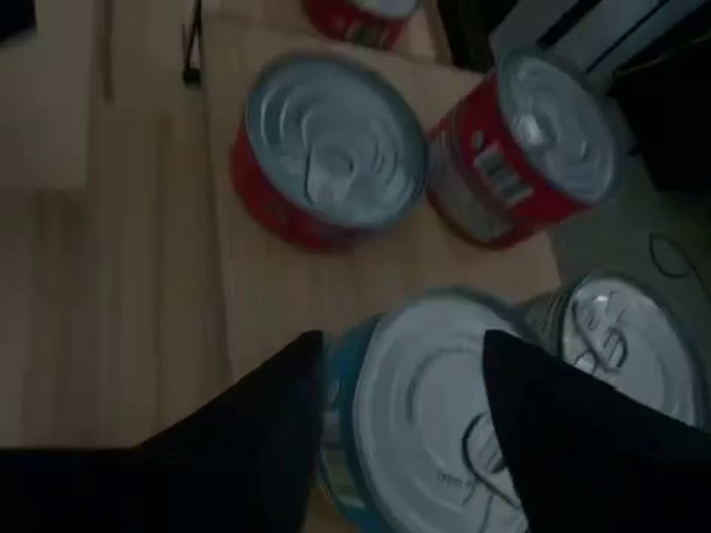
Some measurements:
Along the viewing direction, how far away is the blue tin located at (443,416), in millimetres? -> 155 mm
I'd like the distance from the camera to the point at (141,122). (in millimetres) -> 247 mm
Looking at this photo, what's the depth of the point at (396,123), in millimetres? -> 220 mm
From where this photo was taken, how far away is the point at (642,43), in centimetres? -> 220.8 cm
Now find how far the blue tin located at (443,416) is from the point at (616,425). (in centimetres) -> 9.6 cm
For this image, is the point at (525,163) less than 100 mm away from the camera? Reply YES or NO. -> NO
